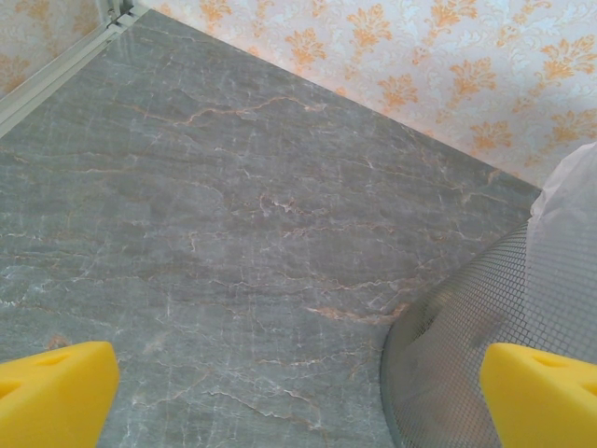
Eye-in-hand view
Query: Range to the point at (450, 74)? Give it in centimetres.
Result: Approximately 46.2 centimetres.
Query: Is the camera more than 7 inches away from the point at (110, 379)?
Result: no
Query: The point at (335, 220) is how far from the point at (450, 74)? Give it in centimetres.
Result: approx 24.3 centimetres
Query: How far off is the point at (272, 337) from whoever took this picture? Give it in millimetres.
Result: I'd estimate 342 millimetres.
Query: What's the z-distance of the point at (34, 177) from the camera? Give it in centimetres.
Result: About 36.0 centimetres.
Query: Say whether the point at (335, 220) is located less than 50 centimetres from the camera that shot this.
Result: yes
